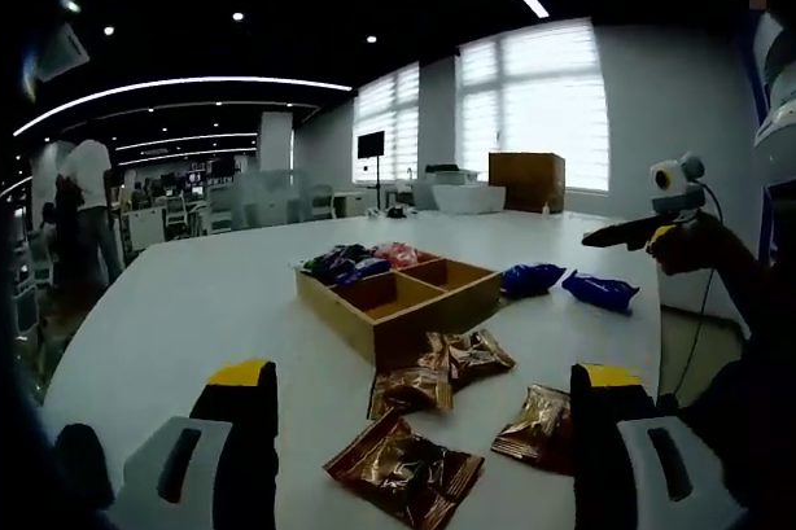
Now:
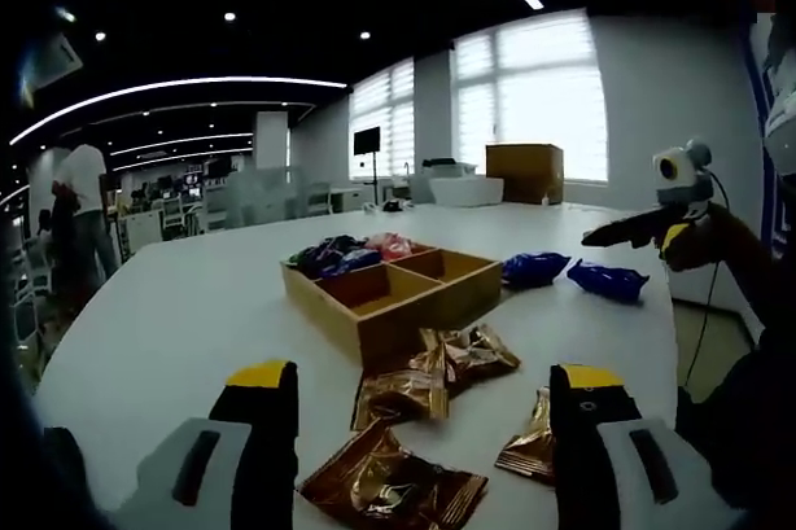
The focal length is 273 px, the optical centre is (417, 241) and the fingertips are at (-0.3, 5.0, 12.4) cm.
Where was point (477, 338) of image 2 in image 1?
[477, 342]
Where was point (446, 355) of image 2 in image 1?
[450, 356]
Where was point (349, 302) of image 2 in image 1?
[362, 307]
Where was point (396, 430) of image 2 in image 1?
[407, 418]
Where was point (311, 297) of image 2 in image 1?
[326, 301]
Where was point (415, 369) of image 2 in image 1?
[423, 367]
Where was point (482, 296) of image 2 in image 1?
[482, 303]
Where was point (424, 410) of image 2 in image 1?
[431, 401]
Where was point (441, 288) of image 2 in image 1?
[445, 296]
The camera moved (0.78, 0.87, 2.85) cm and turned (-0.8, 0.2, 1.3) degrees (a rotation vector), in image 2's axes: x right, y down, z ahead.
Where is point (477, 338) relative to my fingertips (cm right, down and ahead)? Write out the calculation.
Same point in image 1: (477, 342)
Lens distortion: small
Corrected for the turn = (477, 342) rotated by (0.8, -0.2, -1.3) degrees = (478, 336)
Parallax in y = 336 − 338 = -2 px, too small to triangulate
Depth by eye ≈ 22.5 cm
Right of the camera ≈ 5.3 cm
Down from the camera ≈ 8.6 cm
From the fingertips = (right, down, depth) − fingertips = (5.3, 8.6, 22.5) − (-0.3, 5.0, 12.4) = (5.6, 3.6, 10.1) cm
Between the fingers? no
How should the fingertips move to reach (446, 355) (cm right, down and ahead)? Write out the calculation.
Same point in image 1: (450, 356)
Lens distortion: small
Corrected for the turn = (450, 356) rotated by (0.8, -0.2, -1.3) degrees = (451, 351)
Parallax in x = 451 − 446 = 5 px, too small to triangulate
Depth by eye ≈ 19.1 cm
Right of the camera ≈ 2.2 cm
Down from the camera ≈ 8.6 cm
From the fingertips = (right, down, depth) − fingertips = (2.2, 8.6, 19.1) − (-0.3, 5.0, 12.4) = (2.5, 3.6, 6.7) cm
Between the fingers? no
